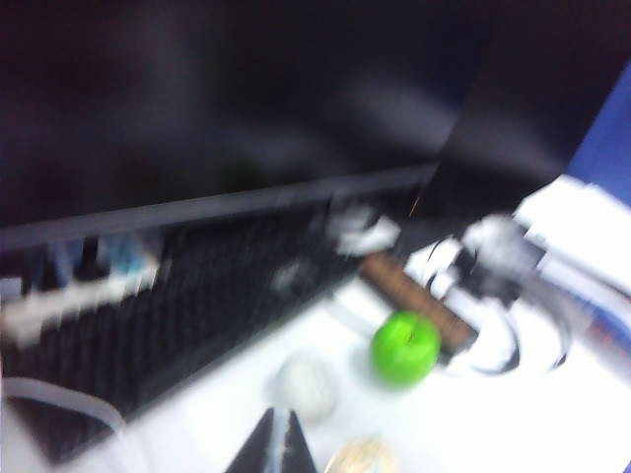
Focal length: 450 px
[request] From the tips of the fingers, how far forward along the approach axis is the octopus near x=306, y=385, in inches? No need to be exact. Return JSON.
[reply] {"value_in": 11}
